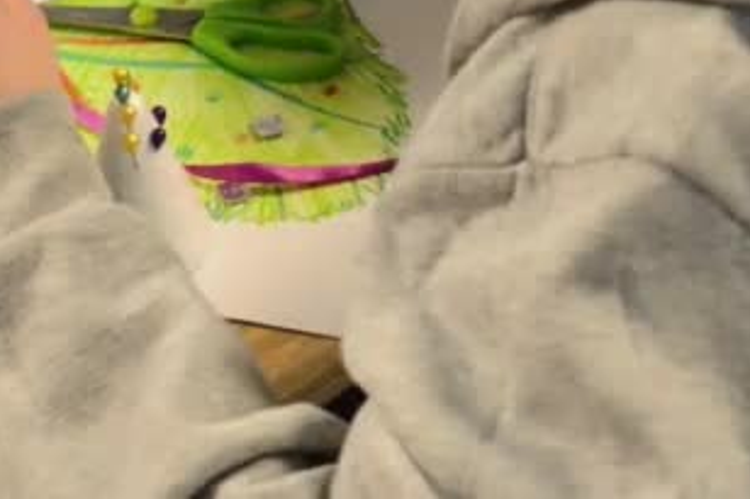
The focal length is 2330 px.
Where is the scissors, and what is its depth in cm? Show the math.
Pixel: (239, 30)
Endpoints: (45, 15), (346, 40)
Span in the image = √((346 - 45)² + (40 - 15)²) = 302 px
Real span ≈ 12.5 cm
Distance from the camera = focal length · real span / span in the image = 2330 · 12.5 / 302 = 96.4 cm
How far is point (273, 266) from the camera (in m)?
0.88
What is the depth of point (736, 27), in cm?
66.3
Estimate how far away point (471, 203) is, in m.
0.71
